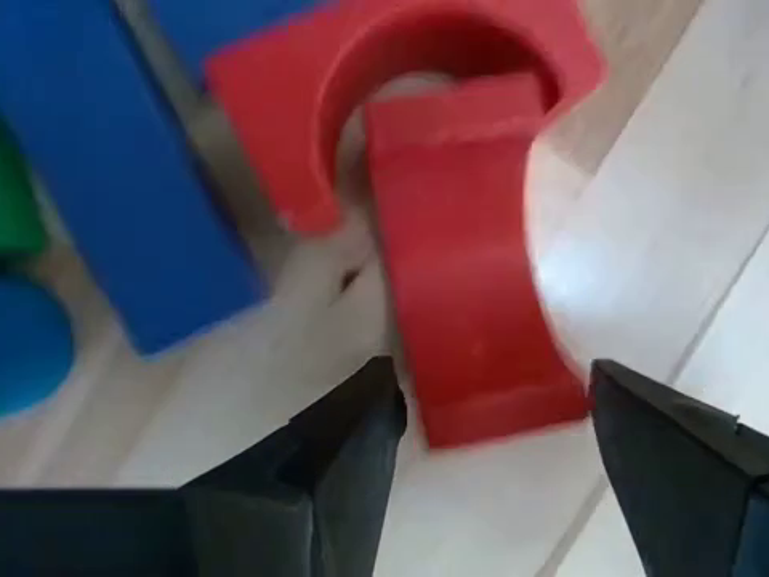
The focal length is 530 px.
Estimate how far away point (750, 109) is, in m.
0.12
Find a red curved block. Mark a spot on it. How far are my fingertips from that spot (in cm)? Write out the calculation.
Where the fingertips would meet: pixel (501, 382), depth ≈ 10.9 cm
Red curved block: pixel (497, 385), depth ≈ 10.4 cm
Forward = object depth − fingertip depth = 10.4 − 10.9 = -0.5 cm
Right of the fingertips ≈ -0.1 cm
Down from the fingertips ≈ 0.0 cm
Straight-line distance = √(forward² + right² + down²) = √((-0.5)² + (-0.1)² + 0.0²) = 0.5 cm
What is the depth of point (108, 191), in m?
0.09
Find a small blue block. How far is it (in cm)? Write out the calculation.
Pixel: (80, 104)
Edge pixels: (44, 181), (170, 110)
Span in the image = √((170 − 44)² + (181 − 110)²) = 145 px
Real span ≈ 2.5 cm
Depth = focal length × real span / span in the image = 530 × 2.5 / 145 = 9.1 cm
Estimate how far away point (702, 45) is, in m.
0.12
